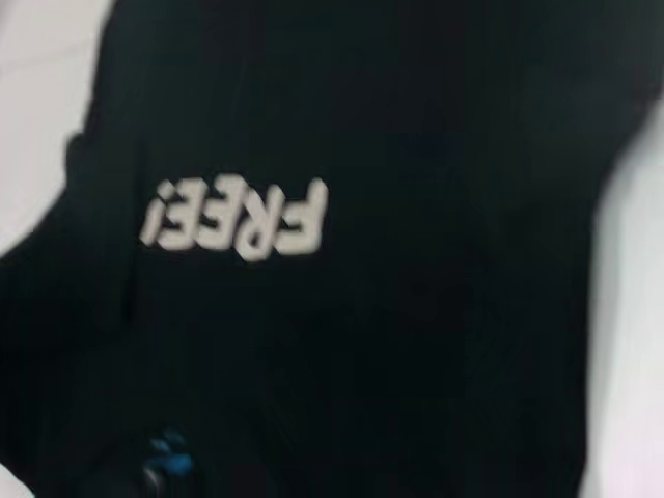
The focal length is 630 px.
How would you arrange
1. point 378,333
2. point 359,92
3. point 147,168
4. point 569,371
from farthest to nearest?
point 147,168 > point 359,92 > point 378,333 > point 569,371

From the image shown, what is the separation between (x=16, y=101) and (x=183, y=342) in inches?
17.51

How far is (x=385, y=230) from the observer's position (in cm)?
36.1

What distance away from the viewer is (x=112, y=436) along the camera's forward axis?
0.437 m

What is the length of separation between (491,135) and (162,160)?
0.928ft

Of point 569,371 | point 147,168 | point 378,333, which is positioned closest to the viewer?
point 569,371

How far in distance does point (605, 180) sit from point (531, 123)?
52 mm

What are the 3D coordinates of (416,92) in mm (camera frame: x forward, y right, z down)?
(381, 47, -96)

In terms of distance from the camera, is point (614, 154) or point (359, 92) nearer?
point (614, 154)

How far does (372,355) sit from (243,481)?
0.353 feet

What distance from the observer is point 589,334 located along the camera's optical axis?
10.97 inches

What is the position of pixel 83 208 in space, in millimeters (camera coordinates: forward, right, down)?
(552, -222, -37)

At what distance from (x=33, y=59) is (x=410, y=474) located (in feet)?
2.136

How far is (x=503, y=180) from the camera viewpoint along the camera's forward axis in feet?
1.074

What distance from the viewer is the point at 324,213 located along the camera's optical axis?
39.3 cm

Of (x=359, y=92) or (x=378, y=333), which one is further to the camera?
(x=359, y=92)

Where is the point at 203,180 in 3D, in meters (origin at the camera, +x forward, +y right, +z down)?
(0.473, -0.101, -0.053)

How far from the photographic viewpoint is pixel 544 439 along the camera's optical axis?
276 millimetres

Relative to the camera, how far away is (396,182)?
1.206 feet

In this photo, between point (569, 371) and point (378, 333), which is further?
point (378, 333)

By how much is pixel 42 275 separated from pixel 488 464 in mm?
430

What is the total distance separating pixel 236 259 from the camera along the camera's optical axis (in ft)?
1.394

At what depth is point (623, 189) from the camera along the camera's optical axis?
29.1cm
